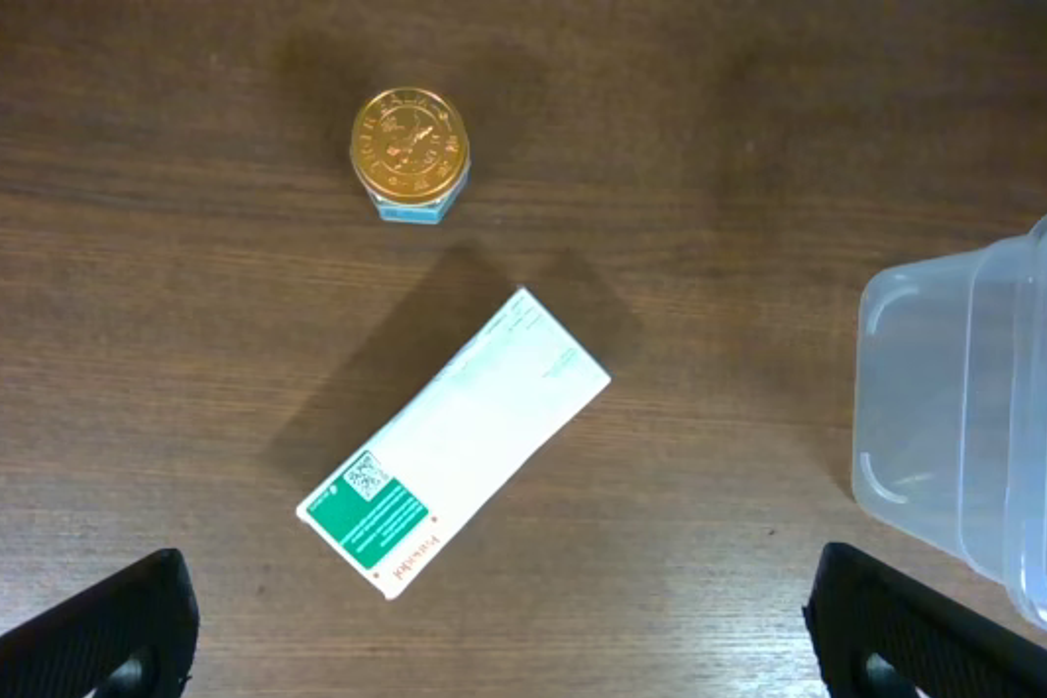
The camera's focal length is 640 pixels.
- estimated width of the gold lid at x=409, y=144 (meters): 0.04
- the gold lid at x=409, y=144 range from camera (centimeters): 22
